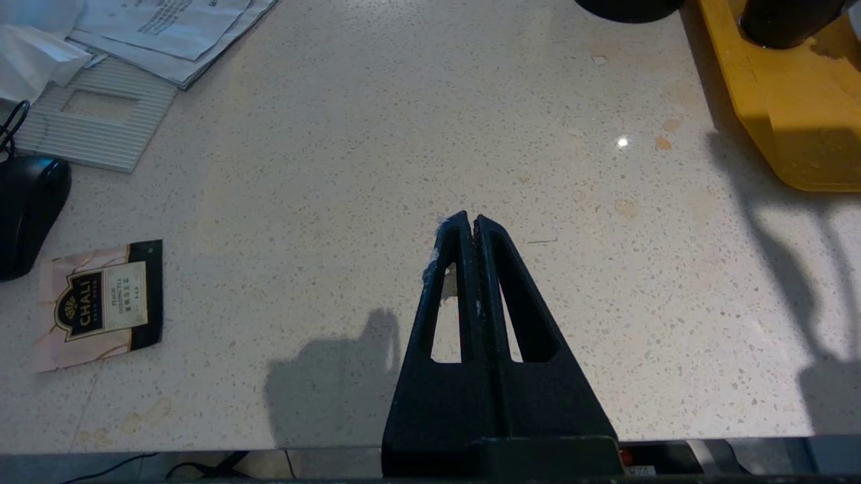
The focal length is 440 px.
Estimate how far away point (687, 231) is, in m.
0.36
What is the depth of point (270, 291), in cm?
34.5
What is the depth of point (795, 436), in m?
0.29
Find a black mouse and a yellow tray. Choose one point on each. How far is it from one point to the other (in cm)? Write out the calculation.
Black mouse: at (34, 175), depth ≈ 36.7 cm
Yellow tray: at (794, 86), depth ≈ 41.7 cm
Offset in the image plane ≈ 69.5 cm
Depth offset = 41.7 - 36.7 = 5.0 cm
Straight-line distance = √(offset in the image plane² + depth offset²) = √(69.5² + 5.0²) = 69.7 cm
